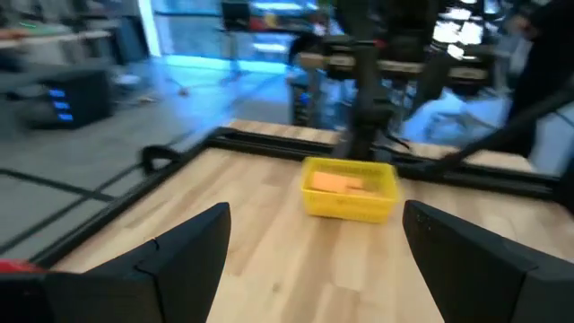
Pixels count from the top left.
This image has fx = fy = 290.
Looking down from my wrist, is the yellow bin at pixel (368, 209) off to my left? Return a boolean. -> false
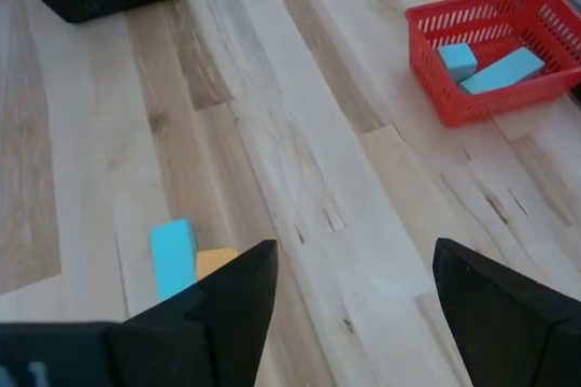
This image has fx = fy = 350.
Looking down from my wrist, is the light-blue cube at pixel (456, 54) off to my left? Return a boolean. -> false
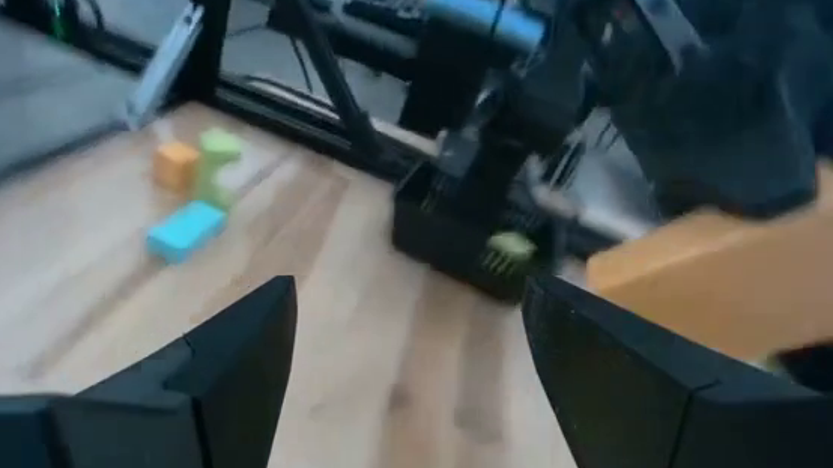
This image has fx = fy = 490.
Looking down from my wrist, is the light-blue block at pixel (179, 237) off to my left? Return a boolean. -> true
